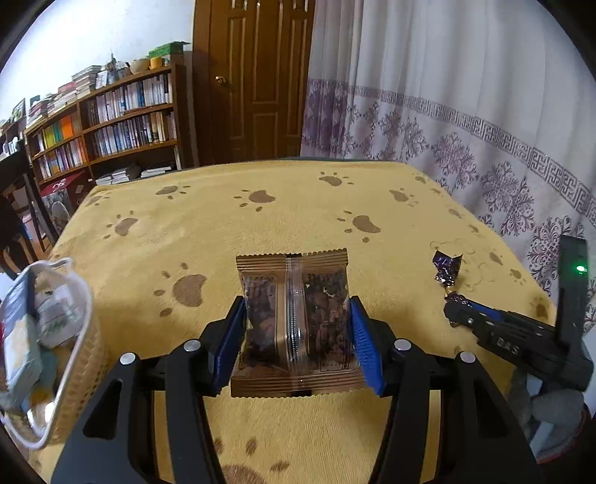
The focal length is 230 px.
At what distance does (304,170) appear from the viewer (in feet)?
1.483

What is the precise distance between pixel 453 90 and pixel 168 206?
770mm

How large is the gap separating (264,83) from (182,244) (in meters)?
1.519

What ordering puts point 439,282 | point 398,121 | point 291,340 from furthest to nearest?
point 398,121, point 439,282, point 291,340

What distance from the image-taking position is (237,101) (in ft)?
4.416

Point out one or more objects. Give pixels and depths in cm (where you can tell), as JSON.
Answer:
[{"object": "yellow paw-print cloth", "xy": [260, 216], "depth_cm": 32.1}, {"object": "purple wrapped candy", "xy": [447, 270], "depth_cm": 21.5}, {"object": "patterned curtain", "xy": [465, 122], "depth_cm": 43.5}, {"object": "woven basket", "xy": [79, 357]}, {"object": "wooden door", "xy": [257, 78], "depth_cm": 126.5}, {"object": "brown snack packet", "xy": [296, 320], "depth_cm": 10.3}]

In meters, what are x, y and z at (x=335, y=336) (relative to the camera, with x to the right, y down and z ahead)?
(0.018, 0.043, 0.099)

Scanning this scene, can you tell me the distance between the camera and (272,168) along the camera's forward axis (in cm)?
44.5

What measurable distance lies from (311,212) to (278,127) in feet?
4.745

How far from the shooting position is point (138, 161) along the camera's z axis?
1.383 metres

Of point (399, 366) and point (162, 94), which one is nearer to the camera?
point (399, 366)

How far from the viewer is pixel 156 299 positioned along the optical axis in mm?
201

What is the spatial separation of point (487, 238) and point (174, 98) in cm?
161.9

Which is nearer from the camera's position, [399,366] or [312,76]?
[399,366]

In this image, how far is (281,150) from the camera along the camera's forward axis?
1.644m

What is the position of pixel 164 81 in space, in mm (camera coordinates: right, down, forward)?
(-828, -1028, 997)

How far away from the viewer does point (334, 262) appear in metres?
0.125

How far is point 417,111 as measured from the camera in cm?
55.7
